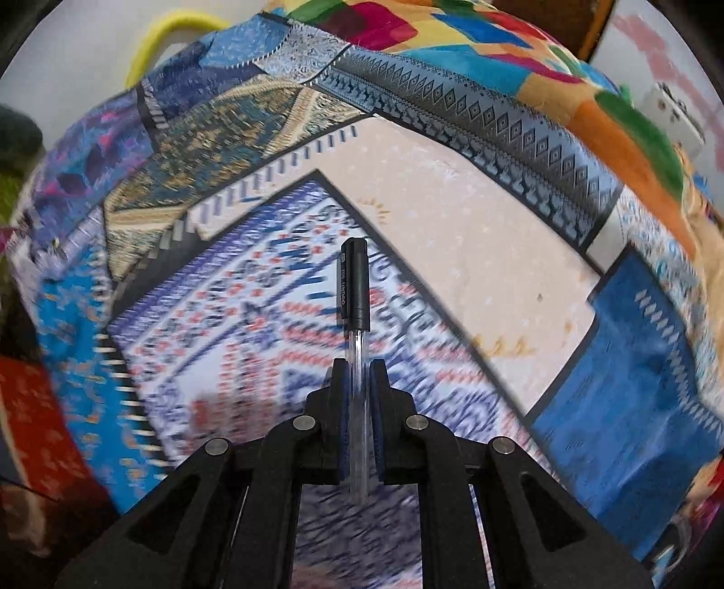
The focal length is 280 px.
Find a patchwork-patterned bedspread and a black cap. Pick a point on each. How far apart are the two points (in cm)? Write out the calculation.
Patchwork-patterned bedspread: pixel (539, 293), depth: about 14.7 cm
Black cap: pixel (353, 263), depth: about 13.5 cm
Difference in the image plane: about 11.7 cm
Depth difference = 14.7 - 13.5 = 1.2 cm
Straight-line distance = sqrt(difference in the image plane^2 + depth difference^2) = sqrt(11.7^2 + 1.2^2) = 11.8 cm
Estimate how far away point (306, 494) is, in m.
0.108
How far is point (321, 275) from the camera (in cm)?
14.8
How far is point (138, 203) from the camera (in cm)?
18.3
